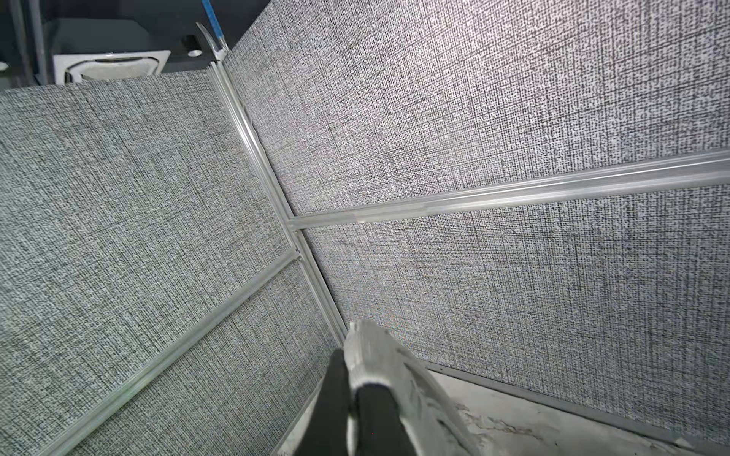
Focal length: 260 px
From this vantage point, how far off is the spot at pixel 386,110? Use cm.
About 50.7 centimeters.
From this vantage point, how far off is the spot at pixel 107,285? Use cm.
About 52.9 centimeters.
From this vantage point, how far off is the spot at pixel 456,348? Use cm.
About 69.5 centimeters.
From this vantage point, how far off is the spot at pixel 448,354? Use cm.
About 71.8 centimeters.
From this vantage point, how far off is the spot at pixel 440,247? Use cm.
About 59.4 centimeters.
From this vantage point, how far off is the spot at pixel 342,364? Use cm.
About 8.3 centimeters.
